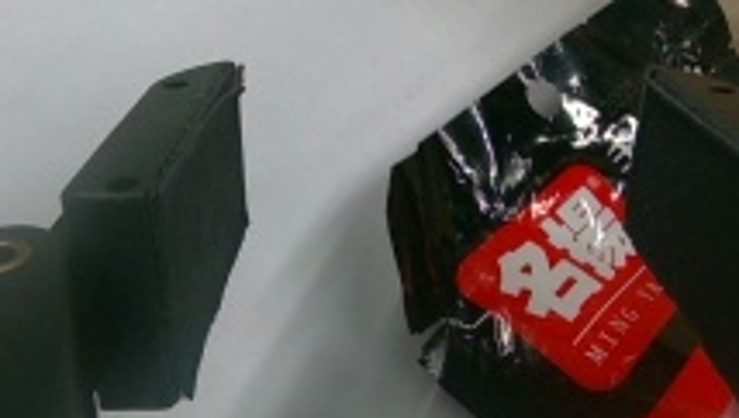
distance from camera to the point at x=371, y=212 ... 15 cm
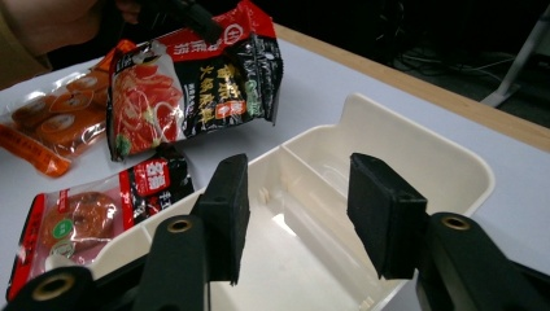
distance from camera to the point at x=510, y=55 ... 167 cm
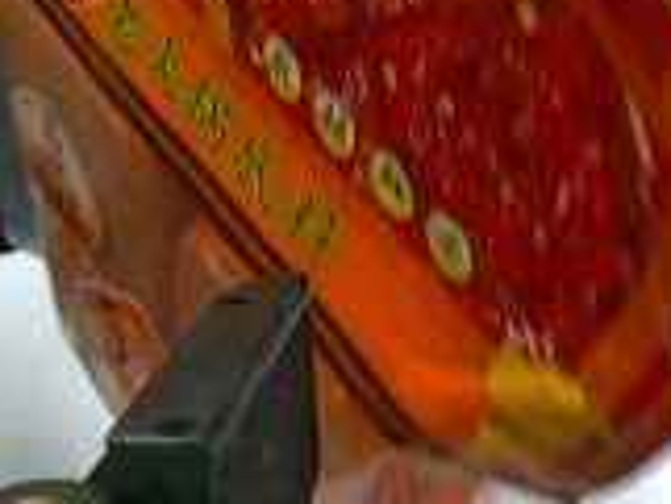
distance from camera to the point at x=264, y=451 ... 8 cm
